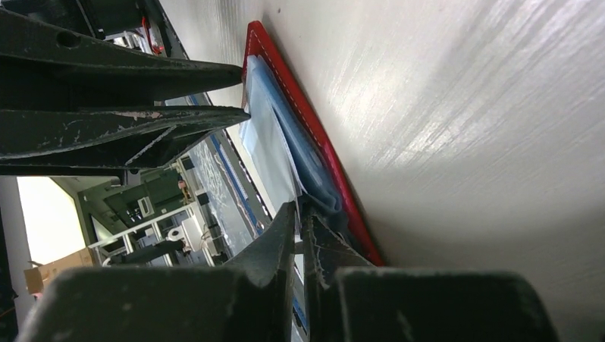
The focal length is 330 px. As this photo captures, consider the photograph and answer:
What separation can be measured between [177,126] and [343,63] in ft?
0.347

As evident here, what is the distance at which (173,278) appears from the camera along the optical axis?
33 mm

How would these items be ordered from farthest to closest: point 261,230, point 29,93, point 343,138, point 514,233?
point 261,230
point 29,93
point 343,138
point 514,233

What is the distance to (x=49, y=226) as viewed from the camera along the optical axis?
3839 mm

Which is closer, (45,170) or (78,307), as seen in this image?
(78,307)

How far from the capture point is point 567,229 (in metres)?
0.055

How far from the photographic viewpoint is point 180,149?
19.7 cm

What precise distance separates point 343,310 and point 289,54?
110 mm

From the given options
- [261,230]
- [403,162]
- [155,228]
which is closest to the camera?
[403,162]

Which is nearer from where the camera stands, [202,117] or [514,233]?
[514,233]

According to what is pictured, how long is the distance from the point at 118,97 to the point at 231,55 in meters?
0.068

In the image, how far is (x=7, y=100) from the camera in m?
0.145

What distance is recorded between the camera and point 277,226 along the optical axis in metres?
0.110

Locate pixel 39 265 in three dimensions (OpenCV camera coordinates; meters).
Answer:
(-2.687, 0.966, 3.314)

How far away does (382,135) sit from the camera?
0.092m

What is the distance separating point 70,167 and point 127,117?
4.5 cm

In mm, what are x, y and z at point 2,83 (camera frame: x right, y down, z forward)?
(-133, -39, 144)

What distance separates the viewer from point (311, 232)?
4.12 inches

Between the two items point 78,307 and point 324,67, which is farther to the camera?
point 324,67

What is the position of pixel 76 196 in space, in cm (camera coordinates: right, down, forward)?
(-313.5, 35.7, 452.1)

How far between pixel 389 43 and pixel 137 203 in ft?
17.186

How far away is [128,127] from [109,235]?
16.426 ft

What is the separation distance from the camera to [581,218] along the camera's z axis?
5.3 centimetres
